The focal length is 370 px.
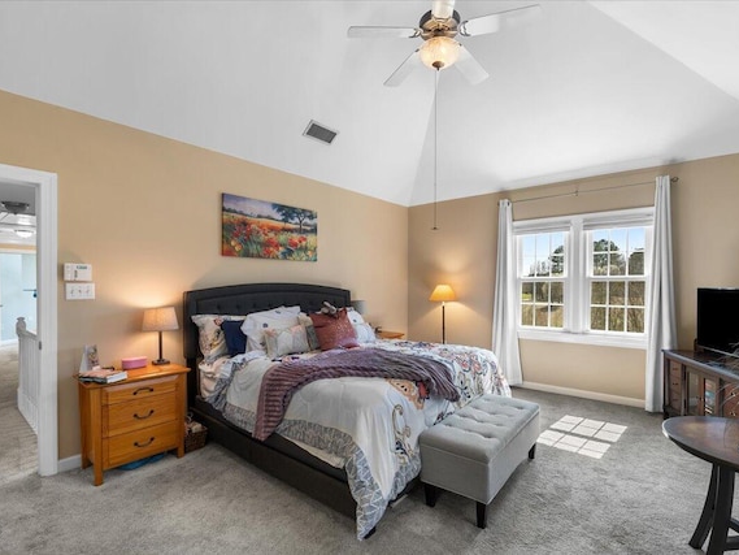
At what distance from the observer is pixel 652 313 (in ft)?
12.9

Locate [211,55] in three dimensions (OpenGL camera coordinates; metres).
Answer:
(-1.30, 1.83, -3.02)

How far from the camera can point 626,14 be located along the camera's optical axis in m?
2.78

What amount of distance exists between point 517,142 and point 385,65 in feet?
6.08

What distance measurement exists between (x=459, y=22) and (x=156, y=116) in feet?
8.34

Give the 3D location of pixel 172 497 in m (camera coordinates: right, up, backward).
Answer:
(-1.30, -1.44, -2.41)

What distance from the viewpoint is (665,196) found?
388 cm

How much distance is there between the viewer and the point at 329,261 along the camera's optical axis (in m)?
4.85

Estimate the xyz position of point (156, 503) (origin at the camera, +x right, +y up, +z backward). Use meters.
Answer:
(-1.36, -1.44, -2.34)

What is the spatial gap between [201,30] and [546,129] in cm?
357

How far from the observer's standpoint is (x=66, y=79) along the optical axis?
2.66 meters

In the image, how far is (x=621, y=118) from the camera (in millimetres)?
3785

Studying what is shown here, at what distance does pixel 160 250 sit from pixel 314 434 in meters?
2.22

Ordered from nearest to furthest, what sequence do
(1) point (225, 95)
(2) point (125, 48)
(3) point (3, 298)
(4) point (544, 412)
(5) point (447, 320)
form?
(2) point (125, 48)
(1) point (225, 95)
(4) point (544, 412)
(5) point (447, 320)
(3) point (3, 298)

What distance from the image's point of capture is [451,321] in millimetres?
5649

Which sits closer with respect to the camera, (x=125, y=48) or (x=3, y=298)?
(x=125, y=48)

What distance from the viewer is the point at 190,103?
3.24 metres

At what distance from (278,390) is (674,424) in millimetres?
2286

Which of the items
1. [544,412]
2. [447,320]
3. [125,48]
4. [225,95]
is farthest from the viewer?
[447,320]

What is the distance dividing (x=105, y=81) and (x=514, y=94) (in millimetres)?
3777

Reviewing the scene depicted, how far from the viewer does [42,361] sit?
2.69 metres

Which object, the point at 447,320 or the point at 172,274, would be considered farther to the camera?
the point at 447,320

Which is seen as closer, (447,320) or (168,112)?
(168,112)
